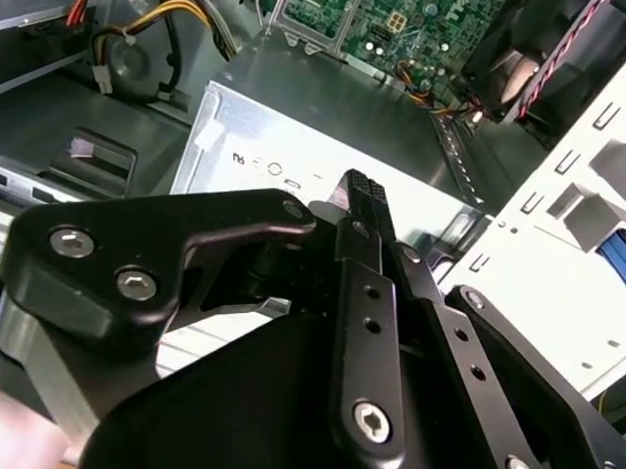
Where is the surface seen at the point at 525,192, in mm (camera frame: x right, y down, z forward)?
(92, -18, 191)

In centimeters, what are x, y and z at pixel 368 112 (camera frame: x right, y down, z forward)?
(3.1, -6.9, 25.5)

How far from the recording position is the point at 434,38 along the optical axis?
30.1 centimetres

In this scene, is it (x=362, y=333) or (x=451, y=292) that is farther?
(x=451, y=292)

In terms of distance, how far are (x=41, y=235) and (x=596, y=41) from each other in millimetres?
194

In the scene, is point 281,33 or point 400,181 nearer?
point 400,181

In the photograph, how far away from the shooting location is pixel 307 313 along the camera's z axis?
0.093 m

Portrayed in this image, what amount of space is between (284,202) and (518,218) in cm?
12.9

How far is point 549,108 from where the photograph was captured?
7.35 inches

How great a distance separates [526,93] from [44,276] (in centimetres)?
17.9

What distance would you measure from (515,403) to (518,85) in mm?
172

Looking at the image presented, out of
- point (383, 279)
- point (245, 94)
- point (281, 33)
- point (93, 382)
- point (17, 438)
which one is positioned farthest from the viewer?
point (17, 438)

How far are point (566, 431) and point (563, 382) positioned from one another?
0.014m

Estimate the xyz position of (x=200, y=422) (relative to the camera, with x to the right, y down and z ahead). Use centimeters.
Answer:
(-1.5, 2.6, 6.2)

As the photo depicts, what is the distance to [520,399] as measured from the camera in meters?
0.099

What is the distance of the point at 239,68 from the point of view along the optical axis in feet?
0.716

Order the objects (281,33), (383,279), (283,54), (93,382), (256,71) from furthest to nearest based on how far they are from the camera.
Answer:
(281,33) → (283,54) → (256,71) → (383,279) → (93,382)

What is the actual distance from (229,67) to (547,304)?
391 mm

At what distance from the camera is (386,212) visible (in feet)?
0.476

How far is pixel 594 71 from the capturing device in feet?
0.564

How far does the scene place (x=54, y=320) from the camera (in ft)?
0.231

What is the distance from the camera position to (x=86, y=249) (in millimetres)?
74

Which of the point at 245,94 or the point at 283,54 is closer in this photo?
the point at 245,94
